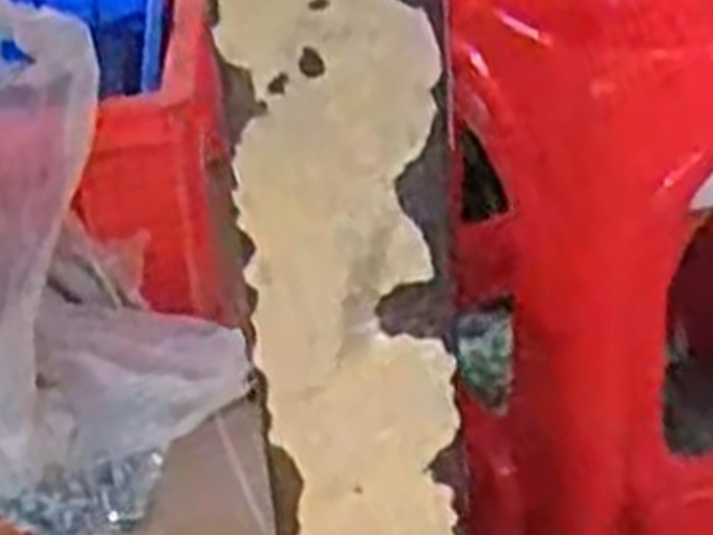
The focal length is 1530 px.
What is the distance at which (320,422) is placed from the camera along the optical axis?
1.014 ft

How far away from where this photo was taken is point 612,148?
91.5 cm

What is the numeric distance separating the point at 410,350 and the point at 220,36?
0.244 feet

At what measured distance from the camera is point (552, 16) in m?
0.893

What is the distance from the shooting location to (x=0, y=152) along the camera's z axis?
0.717 meters

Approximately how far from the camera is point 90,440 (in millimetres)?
661

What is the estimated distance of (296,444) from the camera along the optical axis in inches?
12.21

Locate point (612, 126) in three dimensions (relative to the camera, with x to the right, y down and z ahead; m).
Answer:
(0.146, -0.081, 0.907)

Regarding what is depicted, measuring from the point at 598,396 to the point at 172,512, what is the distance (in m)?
0.373

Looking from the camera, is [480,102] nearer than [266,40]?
No

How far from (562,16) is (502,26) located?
7.2 centimetres

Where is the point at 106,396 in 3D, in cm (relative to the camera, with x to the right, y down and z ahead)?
(-10.9, 5.6, 66.2)

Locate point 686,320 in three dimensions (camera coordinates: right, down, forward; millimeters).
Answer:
(269, 44, 1291)

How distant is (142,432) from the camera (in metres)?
0.661

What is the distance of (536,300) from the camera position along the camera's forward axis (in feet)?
3.201

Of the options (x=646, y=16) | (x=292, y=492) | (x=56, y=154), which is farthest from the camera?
(x=646, y=16)

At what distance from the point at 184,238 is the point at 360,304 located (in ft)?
1.601

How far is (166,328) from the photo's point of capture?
706 mm

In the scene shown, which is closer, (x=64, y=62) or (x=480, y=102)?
(x=64, y=62)

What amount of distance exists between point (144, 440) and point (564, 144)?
1.222 ft

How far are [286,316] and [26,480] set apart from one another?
362 millimetres

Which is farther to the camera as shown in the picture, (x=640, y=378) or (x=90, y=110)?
(x=640, y=378)

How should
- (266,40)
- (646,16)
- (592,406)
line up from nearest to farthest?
(266,40), (646,16), (592,406)
